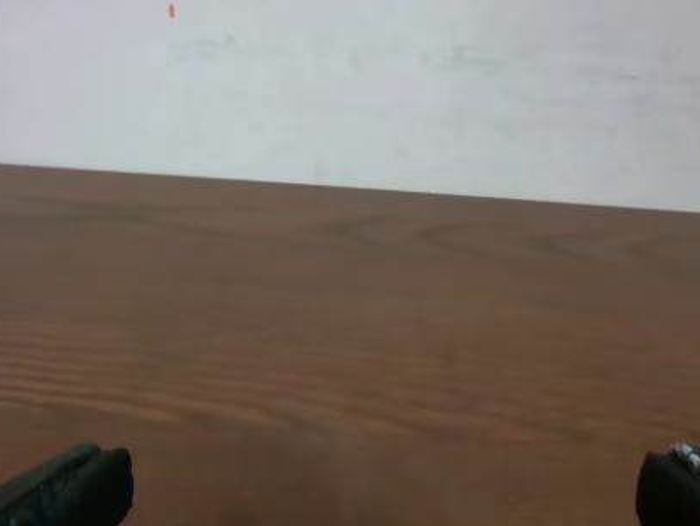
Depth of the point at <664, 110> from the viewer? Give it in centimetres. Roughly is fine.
54 centimetres

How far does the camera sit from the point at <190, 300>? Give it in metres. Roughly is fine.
0.42 metres

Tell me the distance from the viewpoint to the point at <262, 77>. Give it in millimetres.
548 millimetres

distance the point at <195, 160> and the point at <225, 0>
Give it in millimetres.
160 millimetres

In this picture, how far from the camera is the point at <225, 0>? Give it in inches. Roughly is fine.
21 inches

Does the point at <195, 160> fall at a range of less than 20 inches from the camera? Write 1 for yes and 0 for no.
0

